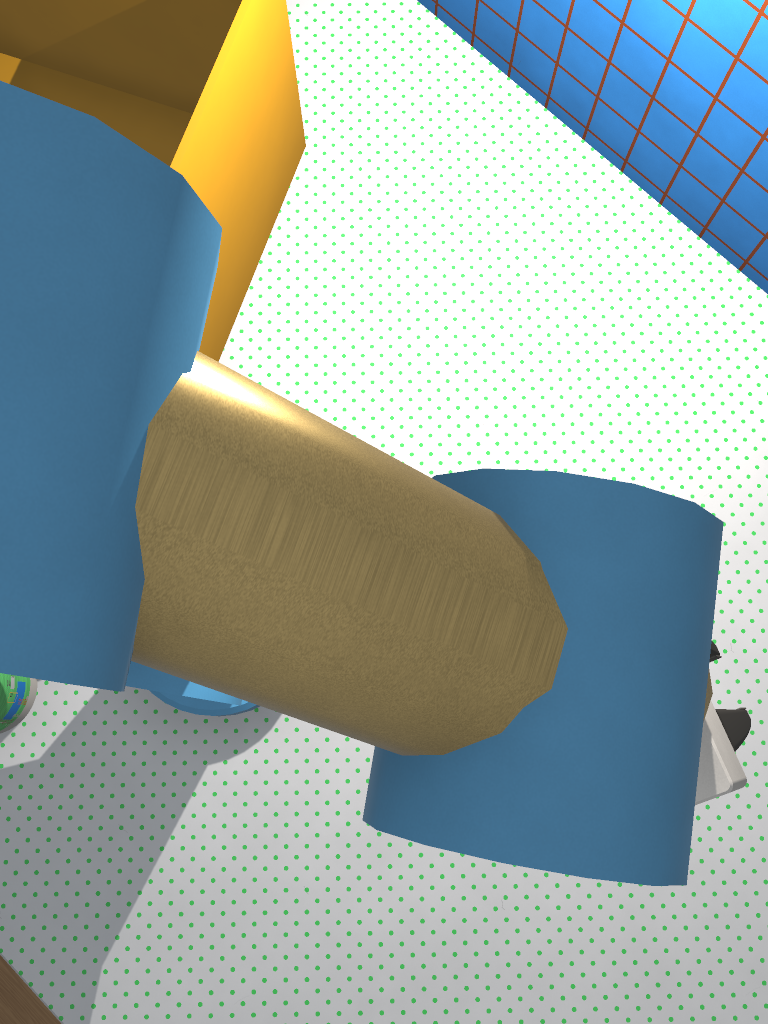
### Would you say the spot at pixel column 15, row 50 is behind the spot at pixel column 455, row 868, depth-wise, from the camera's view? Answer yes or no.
yes

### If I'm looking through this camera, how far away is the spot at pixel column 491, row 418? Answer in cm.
Looks like 77.0 centimetres.

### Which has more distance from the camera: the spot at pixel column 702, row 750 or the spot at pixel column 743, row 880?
Looks like the spot at pixel column 743, row 880.

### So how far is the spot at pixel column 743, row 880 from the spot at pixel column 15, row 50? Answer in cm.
I get 84.7 centimetres.

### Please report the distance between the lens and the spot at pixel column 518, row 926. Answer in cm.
Its depth is about 69.4 centimetres.

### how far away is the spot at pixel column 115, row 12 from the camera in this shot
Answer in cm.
72.3 centimetres from the camera.

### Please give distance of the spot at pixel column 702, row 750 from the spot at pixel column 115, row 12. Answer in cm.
Around 63.6 centimetres, point to point.

